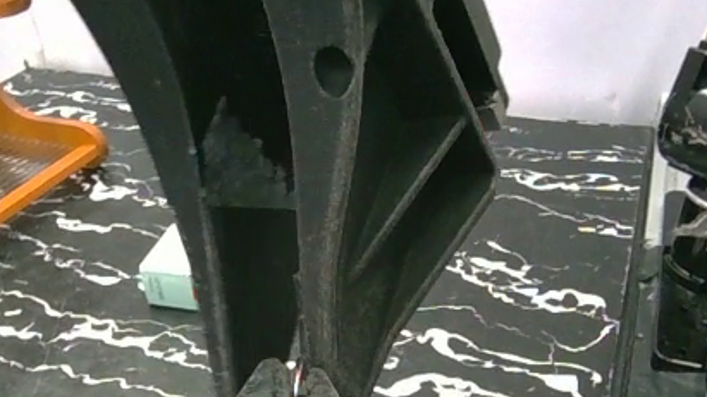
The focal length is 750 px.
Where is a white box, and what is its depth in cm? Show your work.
Location: (164, 267)
Edges: (158, 239), (172, 308)
Apparent span = sqrt((172 - 158)^2 + (308 - 239)^2) = 70 px
Real span ≈ 4.8 cm
Depth = focal length * real span / apparent span = 750 * 4.8 / 70 = 51.4 cm
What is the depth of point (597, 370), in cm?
42.2
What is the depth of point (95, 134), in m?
0.65
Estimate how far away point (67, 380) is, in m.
0.44
